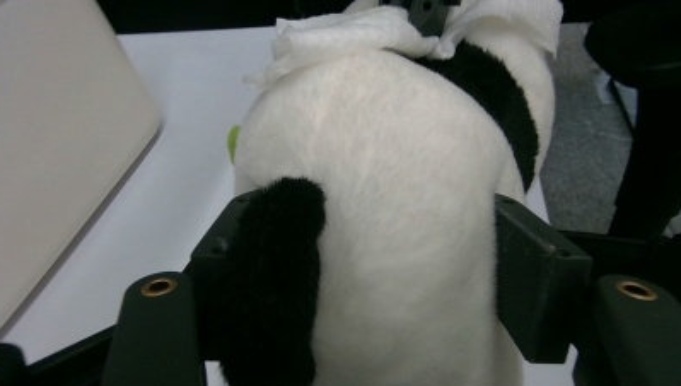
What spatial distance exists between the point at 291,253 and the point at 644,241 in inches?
20.26

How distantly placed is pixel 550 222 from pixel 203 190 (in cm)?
99.7

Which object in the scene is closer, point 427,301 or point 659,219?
point 427,301

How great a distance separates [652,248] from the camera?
0.413m

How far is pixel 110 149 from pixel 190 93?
11.5 cm

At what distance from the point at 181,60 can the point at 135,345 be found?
42.6 centimetres

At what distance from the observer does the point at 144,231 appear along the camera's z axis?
27.2 cm

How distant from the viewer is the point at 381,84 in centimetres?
8.6

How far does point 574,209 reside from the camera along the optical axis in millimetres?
1028

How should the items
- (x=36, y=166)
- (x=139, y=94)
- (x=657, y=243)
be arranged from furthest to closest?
(x=657, y=243) > (x=139, y=94) > (x=36, y=166)

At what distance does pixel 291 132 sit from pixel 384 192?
0.026m

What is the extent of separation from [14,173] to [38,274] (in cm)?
7.0

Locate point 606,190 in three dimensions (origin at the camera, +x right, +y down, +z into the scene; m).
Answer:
(0.755, -0.007, 1.047)

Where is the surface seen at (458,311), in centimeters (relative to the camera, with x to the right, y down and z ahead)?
(2.7, 2.7, 8.6)

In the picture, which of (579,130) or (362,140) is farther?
(579,130)

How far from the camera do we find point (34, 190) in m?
0.233

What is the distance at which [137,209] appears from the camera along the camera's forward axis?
0.939 feet

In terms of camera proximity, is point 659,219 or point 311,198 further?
point 659,219

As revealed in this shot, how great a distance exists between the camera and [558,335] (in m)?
0.071

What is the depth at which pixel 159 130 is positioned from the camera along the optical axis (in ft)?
1.119

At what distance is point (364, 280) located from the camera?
81 millimetres

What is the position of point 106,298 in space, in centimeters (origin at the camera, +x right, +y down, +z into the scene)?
(-15.4, 6.9, 24.2)

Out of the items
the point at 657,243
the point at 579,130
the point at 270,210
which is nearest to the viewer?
the point at 270,210
